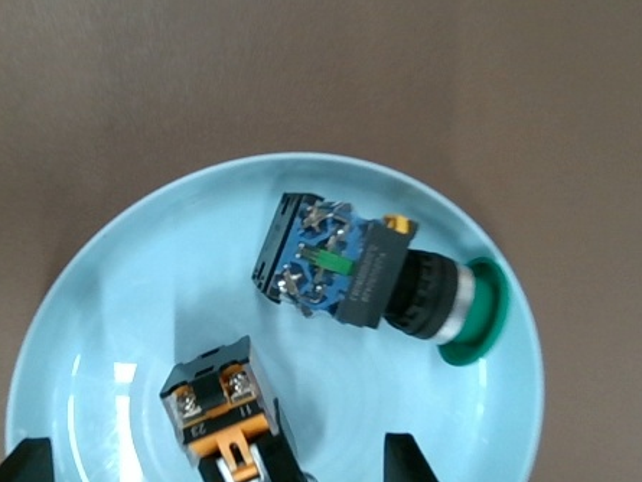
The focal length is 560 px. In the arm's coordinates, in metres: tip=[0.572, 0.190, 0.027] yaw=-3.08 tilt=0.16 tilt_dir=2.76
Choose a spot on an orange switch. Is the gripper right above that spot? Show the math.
Orange switch: at (240, 453)
Where the gripper would land: (221, 447)
Offset right in the image ~ 0.005 m
Offset up in the image ~ -0.001 m
Image right, in the arm's axes = (cos(yaw), sin(yaw)) = (cos(-3.08), sin(-3.08)) = (-0.998, -0.062)
Image up, in the arm's axes = (-sin(yaw), cos(yaw)) = (0.062, -0.998)
Move = offset right * image right + offset up * image up = 0.005 * (-0.998, -0.062) + (-0.001) * (0.062, -0.998) = (-0.005, 0.001) m
Goal = tip + move = (0.572, 0.190) + (-0.005, 0.001) = (0.567, 0.191) m
Distance to move = sqrt((-0.005)**2 + 0.001**2) = 0.005 m
Lined up (within 0.02 m)? 0.005 < 0.02, so yes
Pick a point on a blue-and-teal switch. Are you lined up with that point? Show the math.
Blue-and-teal switch: at (368, 274)
Where the gripper would land: (221, 447)
Offset right in the image ~ 0.046 m
Offset up in the image ~ 0.048 m
Image right, in the arm's axes = (cos(yaw), sin(yaw)) = (cos(-3.08), sin(-3.08)) = (-0.998, -0.062)
Image up, in the arm's axes = (-sin(yaw), cos(yaw)) = (0.062, -0.998)
Move = offset right * image right + offset up * image up = 0.046 * (-0.998, -0.062) + 0.048 * (0.062, -0.998) = (-0.043, -0.051) m
Goal = tip + move = (0.572, 0.190) + (-0.043, -0.051) = (0.529, 0.139) m
Distance to move = sqrt((-0.043)**2 + (-0.051)**2) = 0.067 m
Lined up (within 0.02 m)? 0.067 >= 0.02, so no
